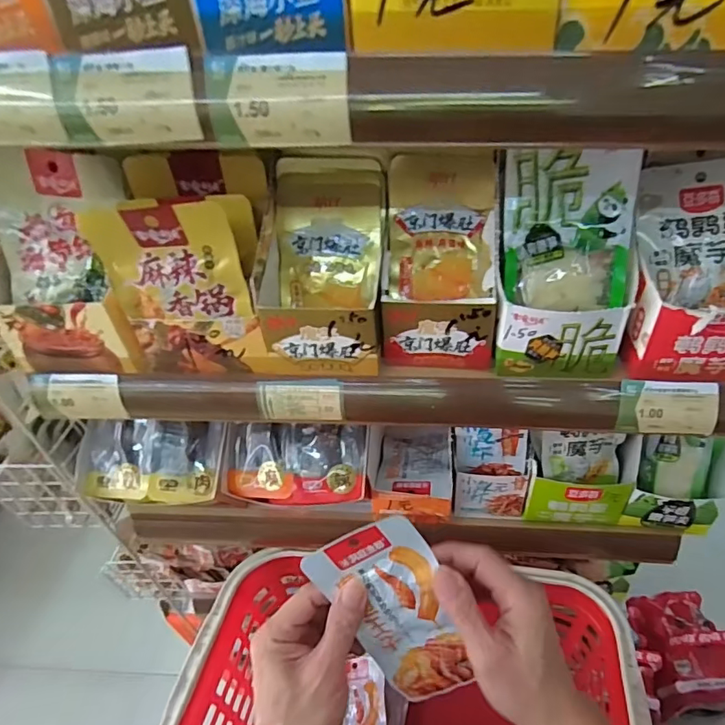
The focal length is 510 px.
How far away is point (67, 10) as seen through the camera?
0.284 m

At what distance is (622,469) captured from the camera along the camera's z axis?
485 millimetres

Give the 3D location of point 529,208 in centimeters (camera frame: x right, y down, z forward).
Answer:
(11.8, -10.4, 35.8)

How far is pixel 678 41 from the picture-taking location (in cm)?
24.3

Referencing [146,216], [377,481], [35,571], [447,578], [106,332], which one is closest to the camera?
[447,578]

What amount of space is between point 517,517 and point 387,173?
1.151 feet

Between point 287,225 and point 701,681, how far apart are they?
116.7cm

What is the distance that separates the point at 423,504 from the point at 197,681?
27.9 cm

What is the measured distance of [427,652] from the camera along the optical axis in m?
0.334

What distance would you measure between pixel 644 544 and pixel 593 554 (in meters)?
0.065

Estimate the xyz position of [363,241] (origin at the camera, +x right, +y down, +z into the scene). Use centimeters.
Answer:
(0.4, -8.8, 40.4)

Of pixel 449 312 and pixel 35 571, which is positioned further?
pixel 35 571

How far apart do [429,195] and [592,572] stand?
1.617 feet

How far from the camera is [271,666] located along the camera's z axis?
307 millimetres

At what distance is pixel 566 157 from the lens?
344 mm

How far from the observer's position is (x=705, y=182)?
0.361 m

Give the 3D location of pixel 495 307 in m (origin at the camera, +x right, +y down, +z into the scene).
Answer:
(0.098, -0.037, 0.365)

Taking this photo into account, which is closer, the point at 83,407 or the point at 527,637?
the point at 527,637

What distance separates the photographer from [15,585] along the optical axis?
1404 millimetres

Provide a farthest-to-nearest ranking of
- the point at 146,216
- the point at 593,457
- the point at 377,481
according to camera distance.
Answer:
1. the point at 377,481
2. the point at 593,457
3. the point at 146,216

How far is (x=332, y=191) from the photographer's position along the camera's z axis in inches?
16.21

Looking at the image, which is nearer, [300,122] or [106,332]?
[300,122]

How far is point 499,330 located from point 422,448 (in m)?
0.230
